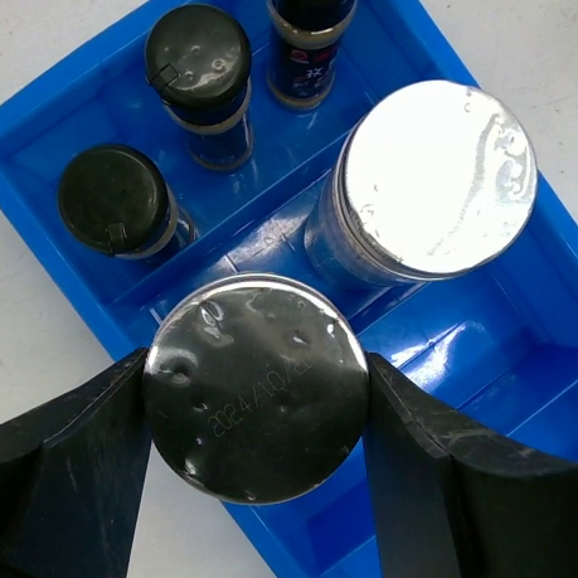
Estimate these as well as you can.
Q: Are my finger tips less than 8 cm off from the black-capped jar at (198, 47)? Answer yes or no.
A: No
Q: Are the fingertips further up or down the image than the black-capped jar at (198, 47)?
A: Down
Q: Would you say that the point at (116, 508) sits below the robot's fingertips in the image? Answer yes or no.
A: Yes
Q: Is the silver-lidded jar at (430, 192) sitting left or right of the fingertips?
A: Right
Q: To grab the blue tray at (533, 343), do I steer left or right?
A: Right
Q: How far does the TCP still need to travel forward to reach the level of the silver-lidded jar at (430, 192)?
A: Roughly 3 cm
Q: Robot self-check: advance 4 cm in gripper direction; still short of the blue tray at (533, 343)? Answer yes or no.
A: Yes
